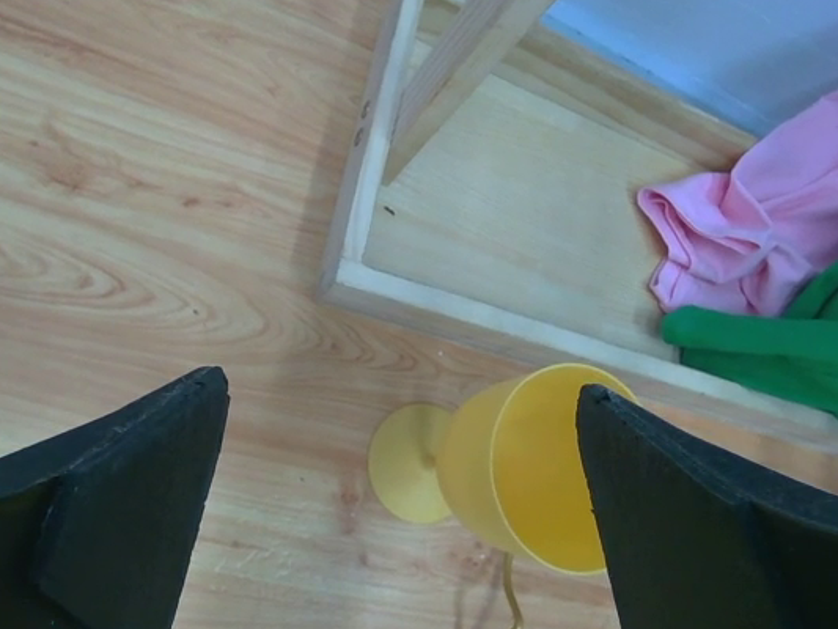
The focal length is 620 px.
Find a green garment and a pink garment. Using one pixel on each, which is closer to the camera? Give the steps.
Green garment: pixel (823, 354), depth ≈ 38.8 cm
Pink garment: pixel (749, 231), depth ≈ 47.3 cm
Compare the depths: 38.8 < 47.3
Closer to the camera: green garment
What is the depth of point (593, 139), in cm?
50.7
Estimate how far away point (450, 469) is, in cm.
27.9
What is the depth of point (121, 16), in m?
0.39
